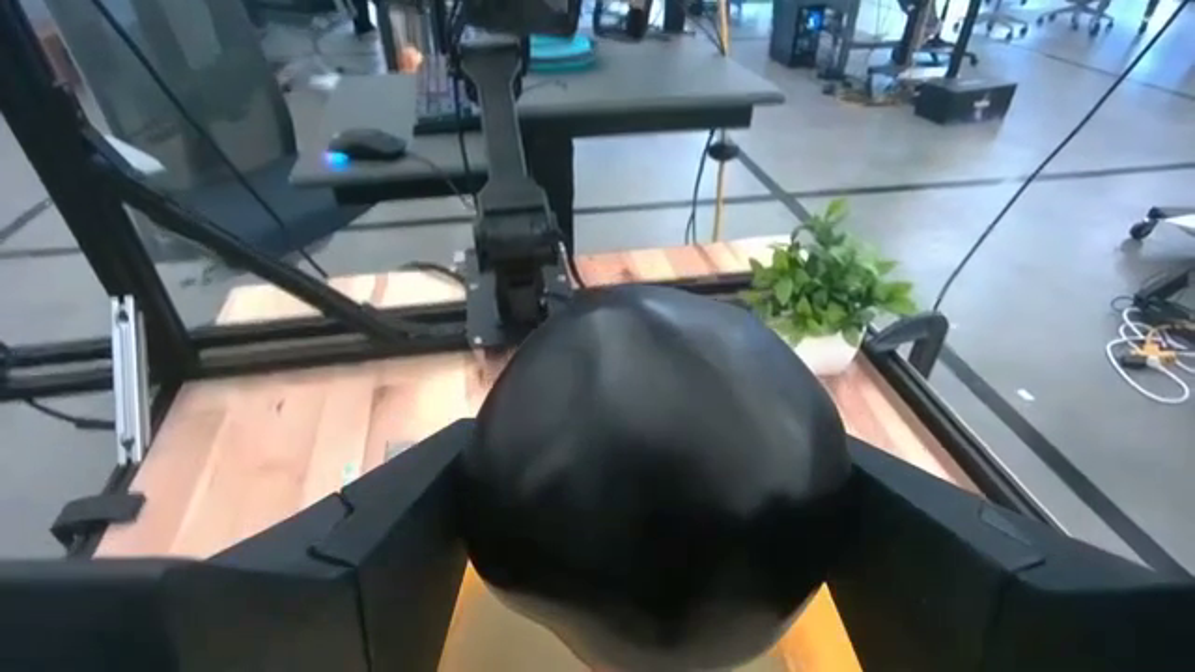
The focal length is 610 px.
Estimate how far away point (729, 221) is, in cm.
271.9
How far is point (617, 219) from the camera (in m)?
2.705
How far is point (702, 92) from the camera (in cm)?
95.8
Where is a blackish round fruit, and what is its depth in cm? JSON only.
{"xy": [654, 458], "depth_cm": 7.4}
